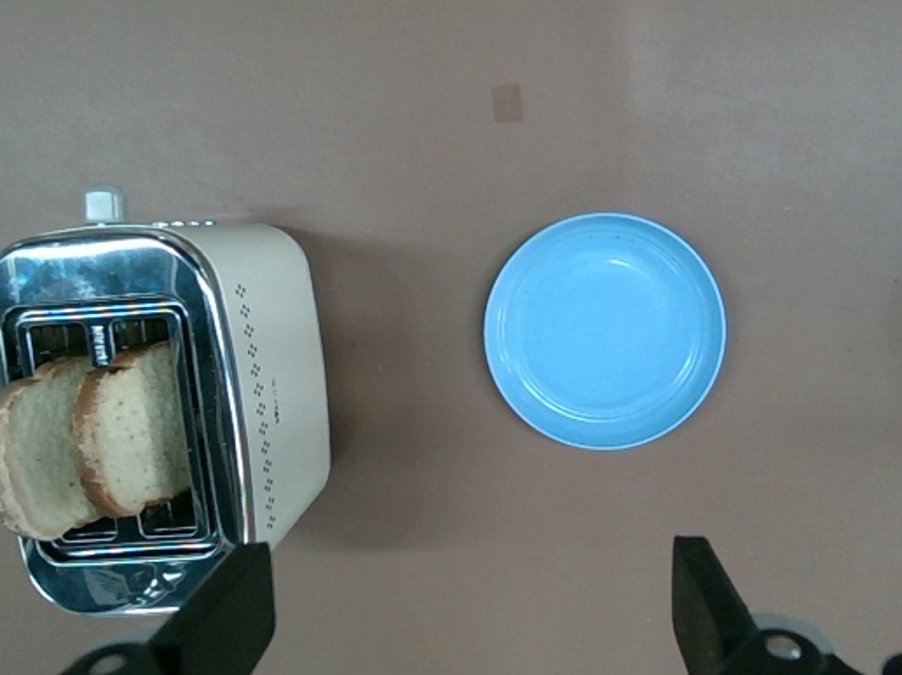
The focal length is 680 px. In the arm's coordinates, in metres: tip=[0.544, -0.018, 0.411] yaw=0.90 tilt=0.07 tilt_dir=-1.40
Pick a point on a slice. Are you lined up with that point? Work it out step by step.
Slice: pixel (23, 447)
Where the gripper would land: (529, 306)
Gap right in the image ≈ -0.285 m
Gap up in the image ≈ -0.048 m
Image right, in the arm's axes = (cos(yaw), sin(yaw)) = (cos(0.90), sin(0.90)) = (0.622, 0.783)
Image up, in the arm's axes = (-sin(yaw), cos(yaw)) = (-0.783, 0.622)
Move = gap right · image right + gap up · image up = -0.285 · (0.622, 0.783) + (-0.048) · (-0.783, 0.622) = (-0.140, -0.253) m
Goal = tip + move = (0.544, -0.018) + (-0.140, -0.253) = (0.404, -0.271) m
Distance to move = √((-0.140)² + (-0.253)²) = 0.289 m
Lined up (within 0.02 m)? 0.289 ≥ 0.02, so no
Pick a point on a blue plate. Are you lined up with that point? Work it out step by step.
Blue plate: pixel (606, 330)
Where the gripper would land: (529, 306)
Gap right in the image ≈ 0.064 m
Gap up in the image ≈ -0.022 m
Image right, in the arm's axes = (cos(yaw), sin(yaw)) = (cos(0.90), sin(0.90)) = (0.622, 0.783)
Image up, in the arm's axes = (-sin(yaw), cos(yaw)) = (-0.783, 0.622)
Move = gap right · image right + gap up · image up = 0.064 · (0.622, 0.783) + (-0.022) · (-0.783, 0.622) = (0.057, 0.036) m
Goal = tip + move = (0.544, -0.018) + (0.057, 0.036) = (0.601, 0.018) m
Distance to move = √(0.057² + 0.036²) = 0.067 m
Lined up (within 0.02 m)? 0.067 ≥ 0.02, so no
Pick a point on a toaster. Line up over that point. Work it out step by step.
Toaster: pixel (105, 286)
Where the gripper would land: (529, 306)
Gap right in the image ≈ -0.249 m
Gap up in the image ≈ 0.040 m
Image right, in the arm's axes = (cos(yaw), sin(yaw)) = (cos(0.90), sin(0.90)) = (0.622, 0.783)
Image up, in the arm's axes = (-sin(yaw), cos(yaw)) = (-0.783, 0.622)
Move = gap right · image right + gap up · image up = -0.249 · (0.622, 0.783) + 0.040 · (-0.783, 0.622) = (-0.186, -0.170) m
Goal = tip + move = (0.544, -0.018) + (-0.186, -0.170) = (0.358, -0.188) m
Distance to move = √((-0.186)² + (-0.170)²) = 0.252 m
Already lined up (within 0.02 m)? 0.252 ≥ 0.02, so no
